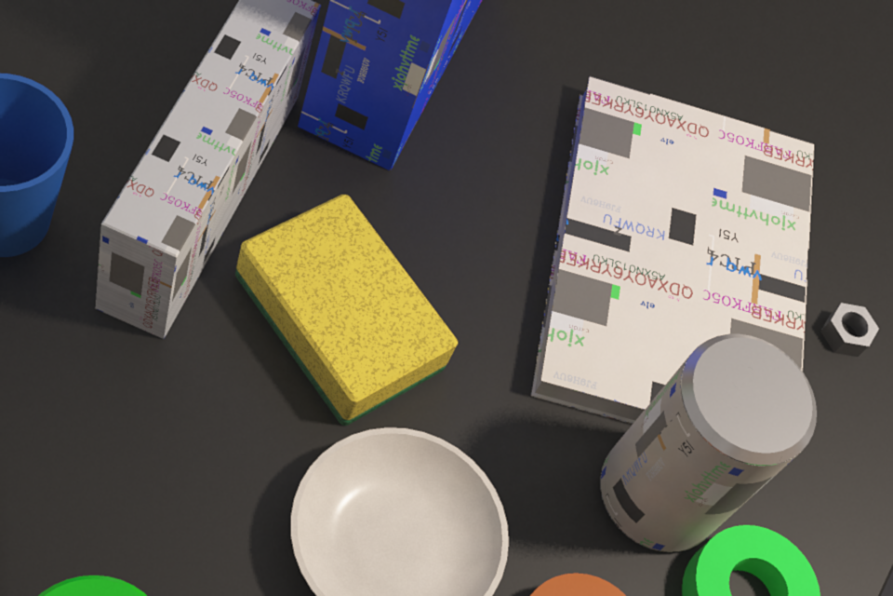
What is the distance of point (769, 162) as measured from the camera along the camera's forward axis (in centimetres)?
87.6

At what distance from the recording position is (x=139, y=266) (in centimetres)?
69.6

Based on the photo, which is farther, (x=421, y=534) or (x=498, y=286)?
(x=498, y=286)

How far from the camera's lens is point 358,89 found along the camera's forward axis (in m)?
0.79

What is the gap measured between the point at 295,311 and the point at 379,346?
0.04 m

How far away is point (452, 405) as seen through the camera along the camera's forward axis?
76.7cm

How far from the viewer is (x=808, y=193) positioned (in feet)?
2.86

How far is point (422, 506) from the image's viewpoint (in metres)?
0.73

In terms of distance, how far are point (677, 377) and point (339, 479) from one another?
0.17 m

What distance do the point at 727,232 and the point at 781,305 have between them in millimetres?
53

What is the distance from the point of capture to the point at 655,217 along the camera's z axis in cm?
83.6

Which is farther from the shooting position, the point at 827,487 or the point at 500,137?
the point at 500,137

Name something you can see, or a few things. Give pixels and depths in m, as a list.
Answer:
- nut (856, 322): 0.849 m
- can (708, 442): 0.655 m

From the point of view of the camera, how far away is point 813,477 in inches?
31.42

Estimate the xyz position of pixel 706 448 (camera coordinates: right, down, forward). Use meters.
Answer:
(0.116, 0.067, 0.658)

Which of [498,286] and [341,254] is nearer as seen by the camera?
[341,254]

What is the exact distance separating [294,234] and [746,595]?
0.30 m

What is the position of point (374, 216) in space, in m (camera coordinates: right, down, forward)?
(-0.040, -0.045, 0.814)
